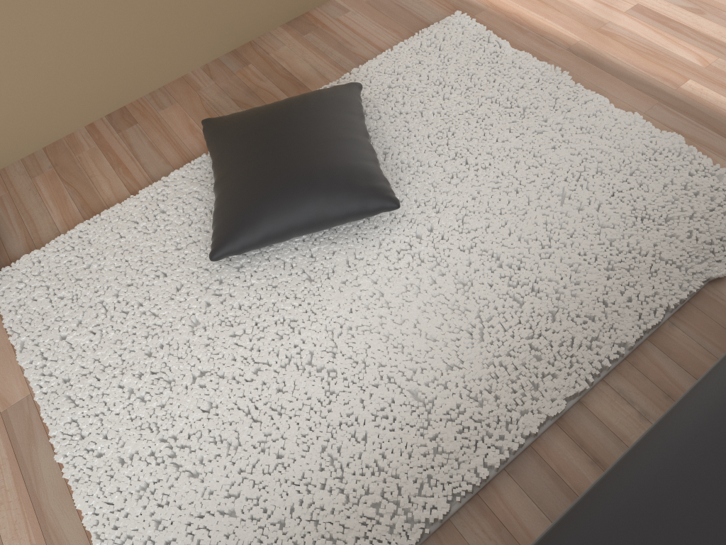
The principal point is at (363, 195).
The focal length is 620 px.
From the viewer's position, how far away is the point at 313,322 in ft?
5.64

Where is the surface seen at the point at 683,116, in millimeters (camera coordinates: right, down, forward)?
(1085, -268, 2111)

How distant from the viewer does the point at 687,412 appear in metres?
1.04

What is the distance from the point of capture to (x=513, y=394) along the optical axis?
153 centimetres

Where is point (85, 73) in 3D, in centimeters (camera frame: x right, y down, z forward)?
(-103, -45, 231)

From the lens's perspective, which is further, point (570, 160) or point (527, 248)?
point (570, 160)

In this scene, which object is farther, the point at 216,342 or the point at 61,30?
the point at 61,30

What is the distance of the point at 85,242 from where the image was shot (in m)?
2.00

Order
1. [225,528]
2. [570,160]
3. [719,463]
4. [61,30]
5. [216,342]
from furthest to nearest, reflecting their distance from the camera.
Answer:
[61,30], [570,160], [216,342], [225,528], [719,463]

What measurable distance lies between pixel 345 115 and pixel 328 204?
350 mm

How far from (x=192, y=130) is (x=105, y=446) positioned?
1.17 metres

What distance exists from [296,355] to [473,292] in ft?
1.70

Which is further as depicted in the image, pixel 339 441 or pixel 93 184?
pixel 93 184

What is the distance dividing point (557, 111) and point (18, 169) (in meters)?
1.97

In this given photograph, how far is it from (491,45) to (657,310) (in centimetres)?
121

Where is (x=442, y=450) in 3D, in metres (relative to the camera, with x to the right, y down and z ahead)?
(0.19, 0.60, 1.47)

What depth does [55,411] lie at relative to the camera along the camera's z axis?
1635 mm

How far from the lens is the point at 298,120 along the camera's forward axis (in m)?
1.99

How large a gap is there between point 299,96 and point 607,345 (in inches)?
47.8

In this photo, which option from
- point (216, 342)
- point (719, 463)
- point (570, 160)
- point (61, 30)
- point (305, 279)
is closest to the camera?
point (719, 463)

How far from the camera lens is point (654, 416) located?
1492mm

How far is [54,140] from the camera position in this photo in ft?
7.85

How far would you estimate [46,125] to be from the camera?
2338mm
